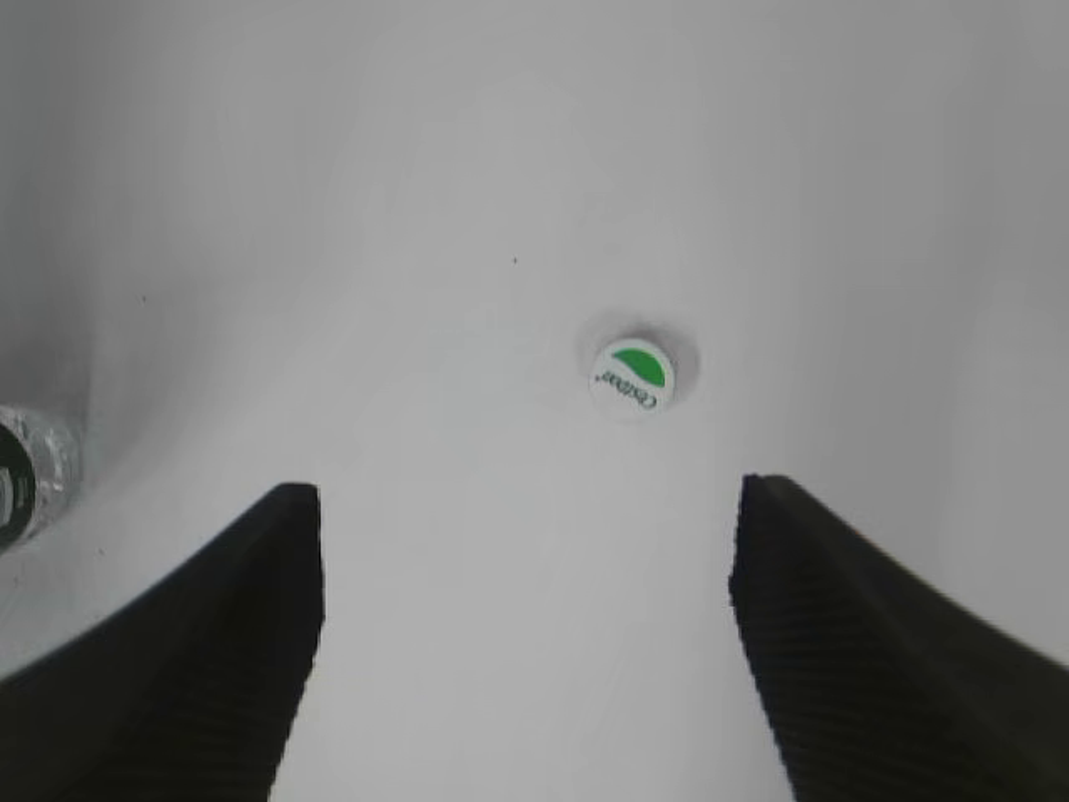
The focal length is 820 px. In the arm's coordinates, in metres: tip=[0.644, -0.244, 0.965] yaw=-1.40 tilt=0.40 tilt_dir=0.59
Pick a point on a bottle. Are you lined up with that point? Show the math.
Bottle: pixel (39, 443)
Going straight down, the gripper lands at: (605, 412)
Offset right in the picture ~ -0.224 m
Offset up in the picture ~ -0.015 m
Picture right, in the arm's axes = (cos(yaw), sin(yaw)) = (cos(-1.40), sin(-1.40)) = (0.170, -0.985)
Picture up, in the arm's axes = (-sin(yaw), cos(yaw)) = (0.985, 0.170)
Move = offset right * picture right + offset up * picture up = -0.224 * (0.170, -0.985) + (-0.015) * (0.985, 0.170) = (-0.053, 0.218) m
Goal = tip + move = (0.644, -0.244) + (-0.053, 0.218) = (0.591, -0.026) m
Length of the move = sqrt((-0.053)**2 + 0.218**2) = 0.224 m
Lined up (within 0.02 m)? 0.224 >= 0.02, so no
